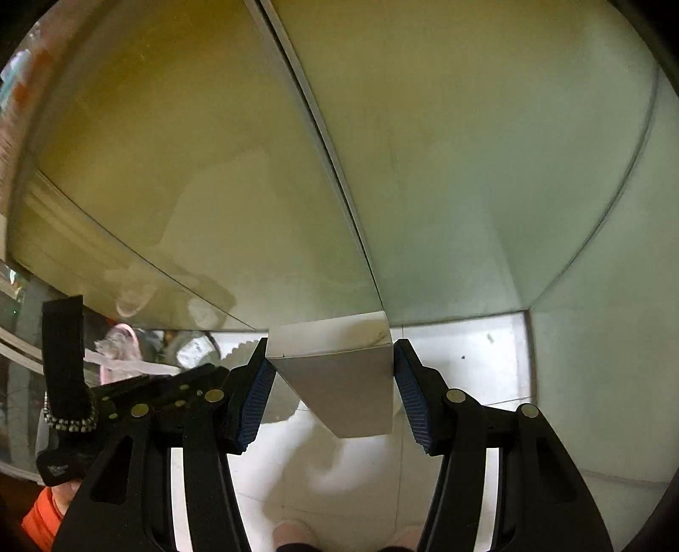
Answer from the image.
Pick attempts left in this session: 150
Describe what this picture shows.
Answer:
A black gripper holds a plain white box above a white tiled floor, in front of a yellowish-green wall, with a pink container and other items off to the left.
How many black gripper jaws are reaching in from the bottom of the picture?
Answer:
Two
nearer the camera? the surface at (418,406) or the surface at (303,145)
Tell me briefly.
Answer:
That's the surface at (418,406).
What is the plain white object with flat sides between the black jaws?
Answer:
A box
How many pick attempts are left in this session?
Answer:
There are 150 pick attempts left in this session.
